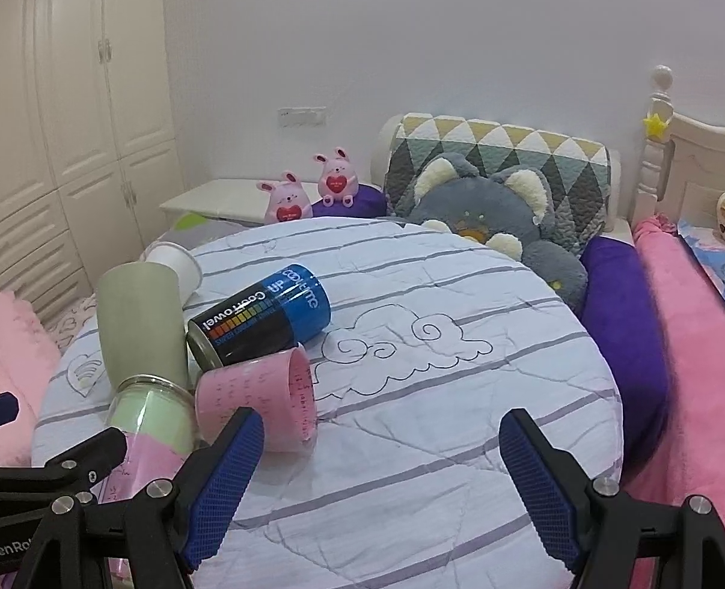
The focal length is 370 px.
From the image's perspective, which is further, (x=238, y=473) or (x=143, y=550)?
(x=238, y=473)

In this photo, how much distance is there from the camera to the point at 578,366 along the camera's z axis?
0.269 m

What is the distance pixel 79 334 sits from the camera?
1.120 ft

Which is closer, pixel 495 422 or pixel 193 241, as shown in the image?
pixel 495 422

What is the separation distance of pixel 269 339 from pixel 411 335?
12.1 cm

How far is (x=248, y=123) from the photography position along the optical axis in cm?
152.1

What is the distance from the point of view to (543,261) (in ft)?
2.510

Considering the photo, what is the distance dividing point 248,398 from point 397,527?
0.113 meters

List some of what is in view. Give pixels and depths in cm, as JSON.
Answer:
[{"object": "patterned pillow", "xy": [507, 146], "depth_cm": 92.6}]

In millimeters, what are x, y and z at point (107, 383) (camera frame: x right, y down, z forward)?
(-236, 77, 276)

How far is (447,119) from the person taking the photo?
1.042 meters

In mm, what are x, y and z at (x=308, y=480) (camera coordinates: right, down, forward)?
(-34, 112, 205)

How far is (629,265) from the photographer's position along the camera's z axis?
67.7 centimetres

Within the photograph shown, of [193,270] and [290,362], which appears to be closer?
[290,362]

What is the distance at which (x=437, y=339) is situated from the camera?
310 mm

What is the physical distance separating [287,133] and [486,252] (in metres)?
1.281

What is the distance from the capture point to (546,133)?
92.0 centimetres

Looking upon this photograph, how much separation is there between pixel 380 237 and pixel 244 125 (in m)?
1.394
